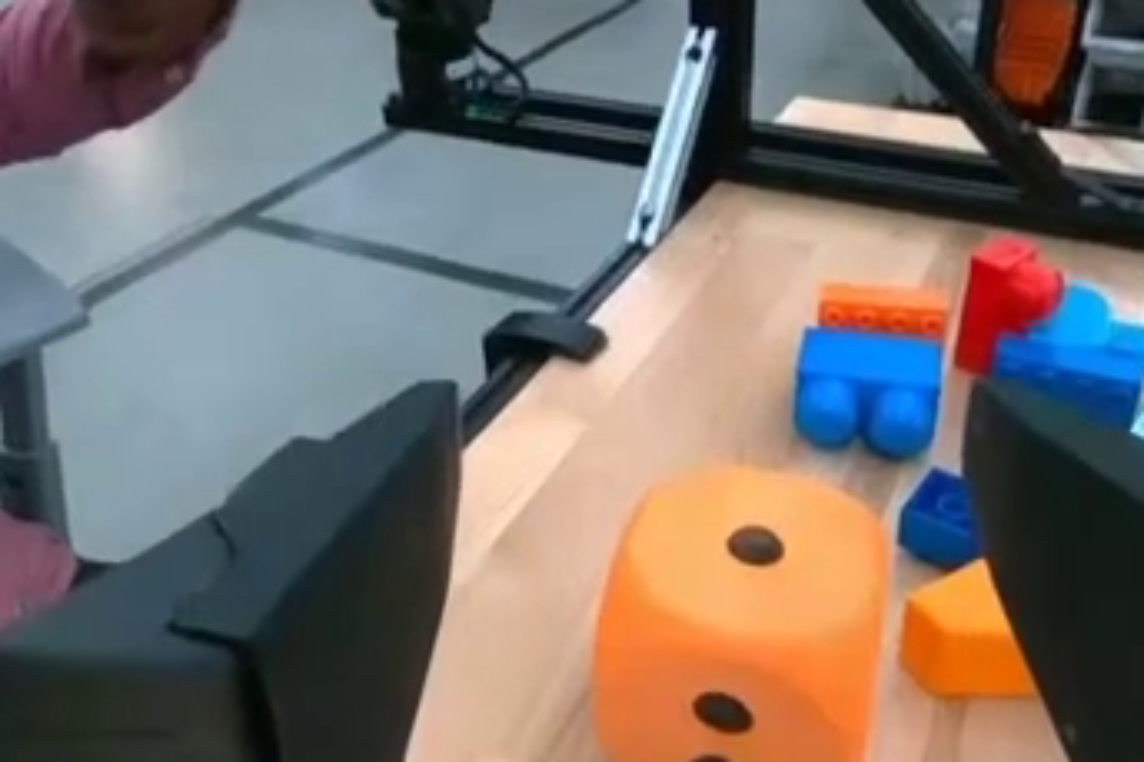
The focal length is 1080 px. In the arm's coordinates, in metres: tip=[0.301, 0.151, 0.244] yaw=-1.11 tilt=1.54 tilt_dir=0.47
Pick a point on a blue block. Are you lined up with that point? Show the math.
Blue block: at (869, 371)
Spot straight below the gripper: below the picture
Offset right in the picture: about 0.101 m
Offset up in the picture: about 0.331 m
Picture right, in the arm's axes = (cos(yaw), sin(yaw)) = (cos(-1.11), sin(-1.11)) = (0.445, -0.896)
Picture up, in the arm's axes = (-sin(yaw), cos(yaw)) = (0.896, 0.445)
Move = offset right * picture right + offset up * picture up = 0.101 * (0.445, -0.896) + 0.331 * (0.896, 0.445) = (0.342, 0.057) m
Goal = tip + move = (0.301, 0.151) + (0.342, 0.057) = (0.643, 0.208) m
Length of the move = sqrt(0.342^2 + 0.057^2) = 0.347 m
Lined up (within 0.02 m)? 0.347 >= 0.02, so no
